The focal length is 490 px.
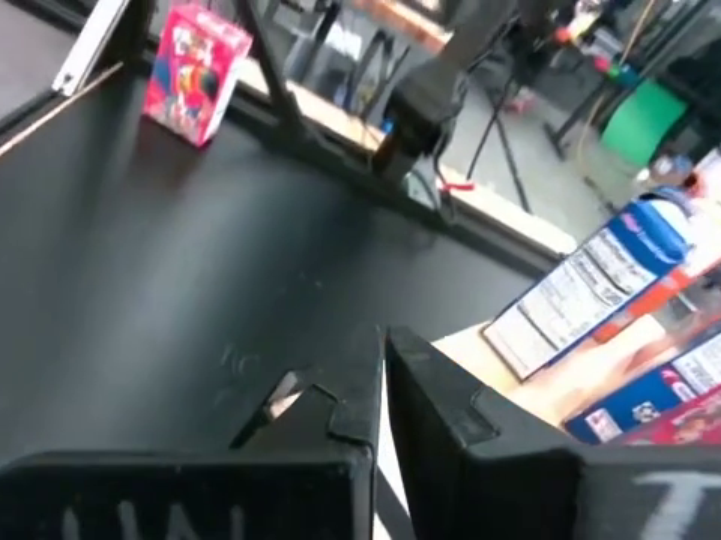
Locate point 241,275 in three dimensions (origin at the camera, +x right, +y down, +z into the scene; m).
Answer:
(-0.109, 0.005, 0.442)

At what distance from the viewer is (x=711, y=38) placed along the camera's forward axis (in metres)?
4.27

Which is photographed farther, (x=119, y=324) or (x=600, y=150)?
(x=600, y=150)

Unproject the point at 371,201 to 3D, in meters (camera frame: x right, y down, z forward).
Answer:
(0.014, -0.089, 0.639)

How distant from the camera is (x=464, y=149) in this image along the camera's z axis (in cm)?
325.6

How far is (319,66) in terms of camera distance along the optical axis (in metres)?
2.58

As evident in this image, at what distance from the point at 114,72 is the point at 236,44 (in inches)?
7.01

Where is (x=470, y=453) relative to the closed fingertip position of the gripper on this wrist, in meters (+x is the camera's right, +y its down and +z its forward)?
(0.006, 0.004, -0.052)

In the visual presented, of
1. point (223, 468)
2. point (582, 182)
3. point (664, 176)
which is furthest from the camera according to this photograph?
point (664, 176)

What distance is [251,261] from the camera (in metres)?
0.46

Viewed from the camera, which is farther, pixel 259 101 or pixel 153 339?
pixel 259 101

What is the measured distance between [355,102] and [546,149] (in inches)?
90.05

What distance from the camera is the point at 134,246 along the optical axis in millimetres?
402

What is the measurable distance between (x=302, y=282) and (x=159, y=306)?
0.14 metres

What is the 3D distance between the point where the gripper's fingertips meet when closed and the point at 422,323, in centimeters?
42.5

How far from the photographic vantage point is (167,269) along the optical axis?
405 millimetres

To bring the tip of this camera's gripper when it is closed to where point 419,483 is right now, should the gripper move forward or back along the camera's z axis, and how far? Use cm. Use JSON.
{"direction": "back", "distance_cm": 3.1}

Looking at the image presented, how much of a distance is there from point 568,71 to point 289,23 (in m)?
2.88

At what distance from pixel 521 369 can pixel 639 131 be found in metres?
5.29

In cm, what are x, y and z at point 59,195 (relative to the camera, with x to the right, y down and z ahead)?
(-25.3, -6.2, 39.8)

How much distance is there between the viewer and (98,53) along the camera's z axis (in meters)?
0.50

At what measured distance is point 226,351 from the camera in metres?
0.38

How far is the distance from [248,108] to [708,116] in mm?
5250

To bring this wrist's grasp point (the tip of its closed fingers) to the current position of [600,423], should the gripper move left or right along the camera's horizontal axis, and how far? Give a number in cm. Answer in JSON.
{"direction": "right", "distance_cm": 12.6}

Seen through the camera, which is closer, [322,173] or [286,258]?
[286,258]

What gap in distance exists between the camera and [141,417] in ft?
1.04

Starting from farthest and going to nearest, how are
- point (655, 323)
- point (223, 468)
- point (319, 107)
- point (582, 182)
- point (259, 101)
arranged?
1. point (582, 182)
2. point (319, 107)
3. point (259, 101)
4. point (655, 323)
5. point (223, 468)
